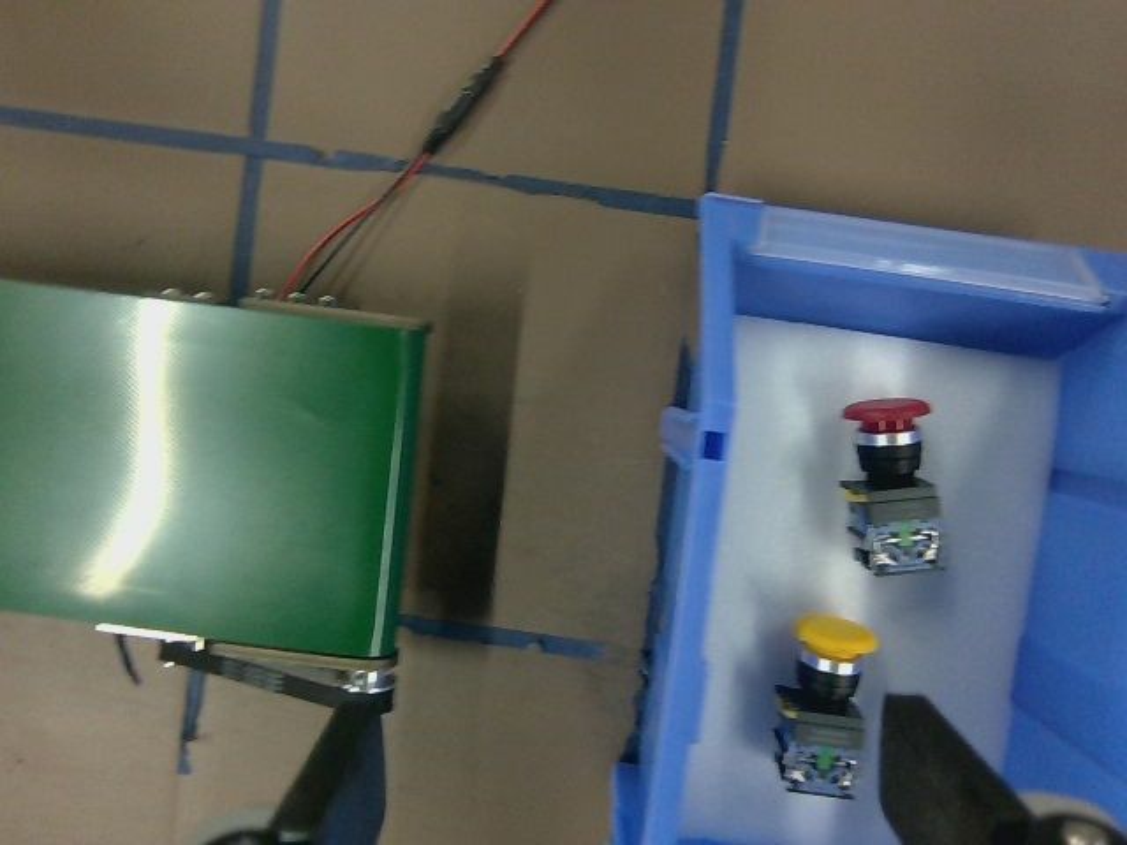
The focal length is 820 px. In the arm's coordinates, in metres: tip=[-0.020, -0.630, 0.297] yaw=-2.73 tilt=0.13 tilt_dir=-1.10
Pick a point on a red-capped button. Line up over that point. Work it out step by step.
Red-capped button: pixel (877, 414)
Going straight down, the gripper lands at: (595, 534)
Offset right in the picture ≈ 0.142 m
Offset up in the picture ≈ 0.063 m
Picture right, in the arm's axes = (cos(yaw), sin(yaw)) = (cos(-2.73), sin(-2.73)) = (-0.916, -0.400)
Picture up, in the arm's axes = (-sin(yaw), cos(yaw)) = (0.400, -0.916)
Move = offset right × picture right + offset up × picture up = 0.142 × (-0.916, -0.400) + 0.063 × (0.400, -0.916) = (-0.105, -0.115) m
Goal = tip + move = (-0.020, -0.630) + (-0.105, -0.115) = (-0.125, -0.745) m
Length of the move = √((-0.105)² + (-0.115)²) = 0.156 m
Lined up before moving (within 0.02 m)? 0.156 ≥ 0.02, so no
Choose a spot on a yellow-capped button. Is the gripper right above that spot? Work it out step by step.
Yellow-capped button: pixel (839, 641)
Going straight down, the gripper lands at: (595, 534)
Offset right in the picture ≈ 0.121 m
Offset up in the picture ≈ -0.052 m
Picture right, in the arm's axes = (cos(yaw), sin(yaw)) = (cos(-2.73), sin(-2.73)) = (-0.916, -0.400)
Picture up, in the arm's axes = (-sin(yaw), cos(yaw)) = (0.400, -0.916)
Move = offset right × picture right + offset up × picture up = 0.121 × (-0.916, -0.400) + (-0.052) × (0.400, -0.916) = (-0.132, -0.001) m
Goal = tip + move = (-0.020, -0.630) + (-0.132, -0.001) = (-0.152, -0.631) m
Length of the move = √((-0.132)² + (-0.001)²) = 0.132 m
Lined up (within 0.02 m)? 0.132 ≥ 0.02, so no
